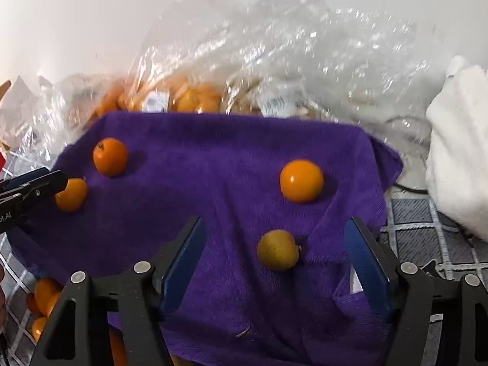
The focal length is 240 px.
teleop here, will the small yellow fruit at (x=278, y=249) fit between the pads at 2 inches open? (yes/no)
Yes.
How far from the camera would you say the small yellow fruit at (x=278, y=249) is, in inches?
Looks like 5.5 inches.
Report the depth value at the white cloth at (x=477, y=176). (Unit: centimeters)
It's roughly 13.7 centimeters from the lens.
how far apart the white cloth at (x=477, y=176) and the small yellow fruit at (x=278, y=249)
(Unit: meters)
The distance is about 0.164 meters.
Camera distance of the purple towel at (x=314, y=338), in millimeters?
Looks like 106 millimeters.
